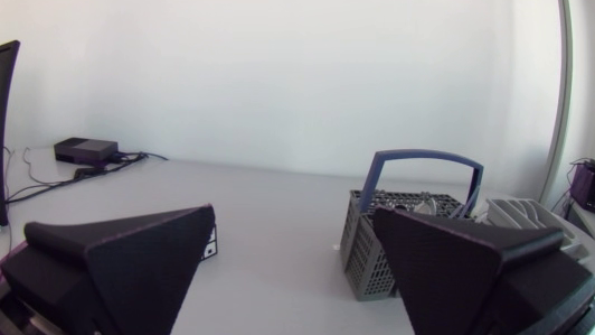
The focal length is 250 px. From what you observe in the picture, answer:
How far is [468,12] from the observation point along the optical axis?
65.9 cm

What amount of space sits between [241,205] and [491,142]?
1.007m

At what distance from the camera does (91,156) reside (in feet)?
1.933

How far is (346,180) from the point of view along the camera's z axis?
2.627ft

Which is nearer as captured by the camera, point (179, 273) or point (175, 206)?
point (179, 273)

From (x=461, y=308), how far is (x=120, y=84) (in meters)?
0.966

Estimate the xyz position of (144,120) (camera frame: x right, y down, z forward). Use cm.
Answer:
(-51.5, -15.1, 73.5)

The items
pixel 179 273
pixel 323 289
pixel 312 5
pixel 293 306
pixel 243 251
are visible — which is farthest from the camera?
pixel 312 5

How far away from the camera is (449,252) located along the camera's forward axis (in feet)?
0.188

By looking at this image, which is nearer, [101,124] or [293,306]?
[293,306]

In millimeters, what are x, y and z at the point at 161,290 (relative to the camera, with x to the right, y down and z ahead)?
(-42, 40, 65)

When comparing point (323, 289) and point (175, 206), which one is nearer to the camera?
point (323, 289)

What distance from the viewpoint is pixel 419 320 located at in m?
0.066

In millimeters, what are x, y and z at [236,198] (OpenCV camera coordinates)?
(-146, 76, 595)

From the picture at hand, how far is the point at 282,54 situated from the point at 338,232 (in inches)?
20.57

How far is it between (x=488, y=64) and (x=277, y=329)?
3.552 feet

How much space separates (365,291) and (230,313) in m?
0.188

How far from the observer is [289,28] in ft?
2.210

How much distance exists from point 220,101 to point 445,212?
26.27 inches

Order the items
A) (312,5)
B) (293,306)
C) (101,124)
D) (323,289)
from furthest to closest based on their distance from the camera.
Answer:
1. (101,124)
2. (312,5)
3. (323,289)
4. (293,306)

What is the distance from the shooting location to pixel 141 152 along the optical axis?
74.3 cm

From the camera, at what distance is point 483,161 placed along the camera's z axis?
86.9 cm

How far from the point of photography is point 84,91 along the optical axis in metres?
0.674
